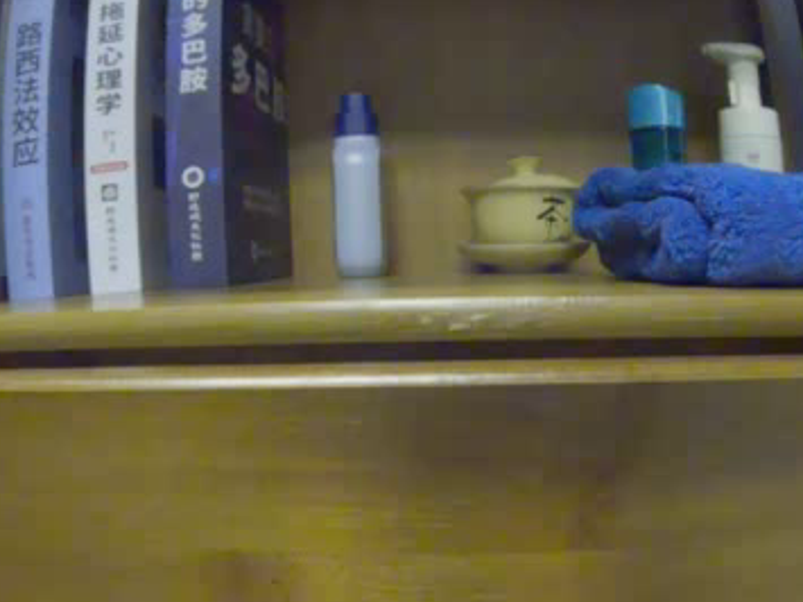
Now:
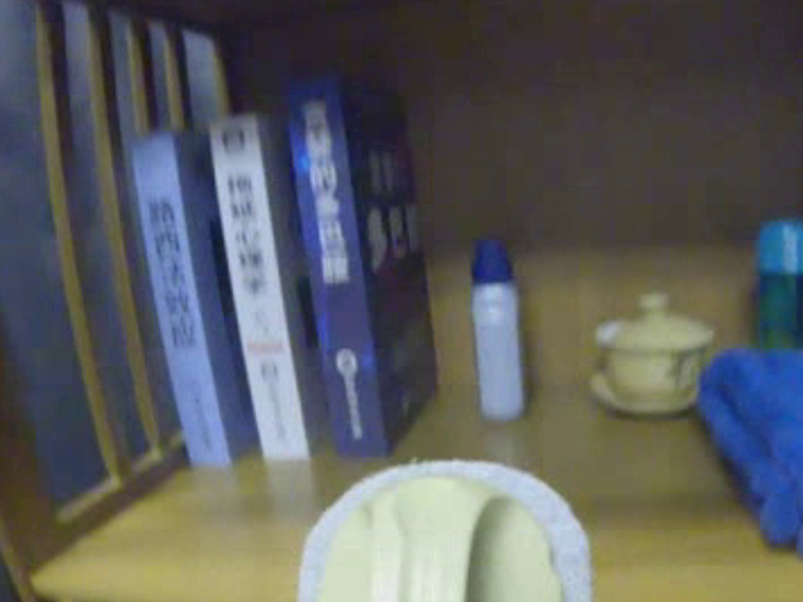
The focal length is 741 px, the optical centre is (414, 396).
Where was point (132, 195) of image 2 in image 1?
[3, 23]
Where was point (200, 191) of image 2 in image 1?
[71, 22]
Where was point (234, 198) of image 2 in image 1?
[104, 23]
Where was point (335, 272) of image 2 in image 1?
[193, 84]
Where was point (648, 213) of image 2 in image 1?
[518, 103]
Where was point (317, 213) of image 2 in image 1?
[184, 33]
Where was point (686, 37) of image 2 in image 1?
out of view
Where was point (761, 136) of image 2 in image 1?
[634, 37]
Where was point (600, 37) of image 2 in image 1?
out of view
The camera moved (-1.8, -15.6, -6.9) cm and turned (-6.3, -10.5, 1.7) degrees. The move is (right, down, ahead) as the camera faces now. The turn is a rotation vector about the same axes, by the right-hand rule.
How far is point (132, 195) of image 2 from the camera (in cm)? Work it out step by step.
Same point in image 1: (3, 23)
Lens distortion: too large to triangulate
Depth by eye ~ 43.4 cm
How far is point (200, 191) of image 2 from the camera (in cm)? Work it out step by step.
Same point in image 1: (71, 22)
Lens distortion: too large to triangulate
Depth by eye ~ 44.3 cm
